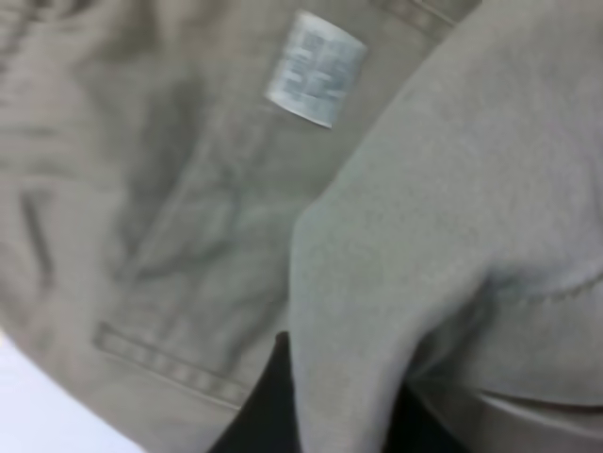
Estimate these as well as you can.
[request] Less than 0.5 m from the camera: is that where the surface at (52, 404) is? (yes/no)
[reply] Yes
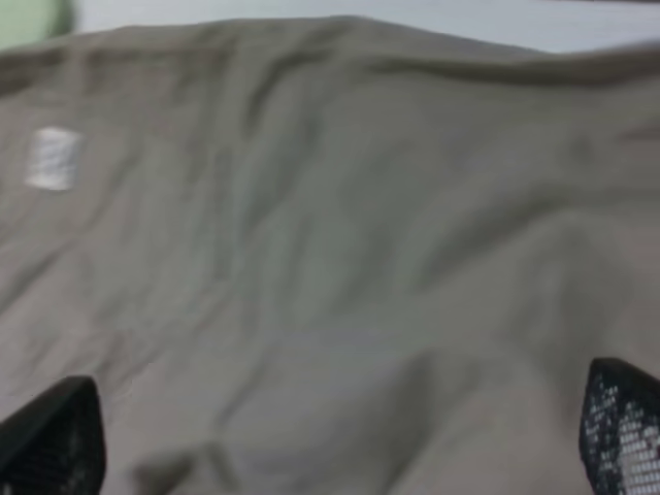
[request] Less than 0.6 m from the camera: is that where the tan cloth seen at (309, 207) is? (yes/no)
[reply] Yes
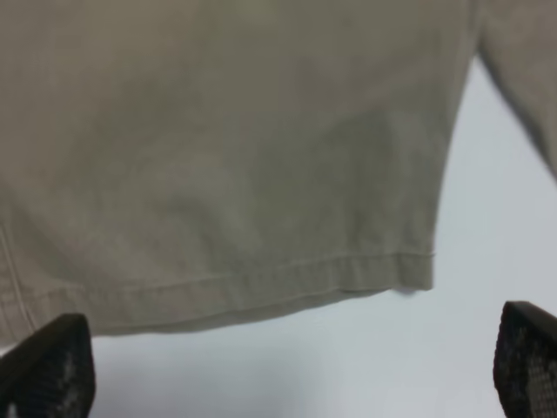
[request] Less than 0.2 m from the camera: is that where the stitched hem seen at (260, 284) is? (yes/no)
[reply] No
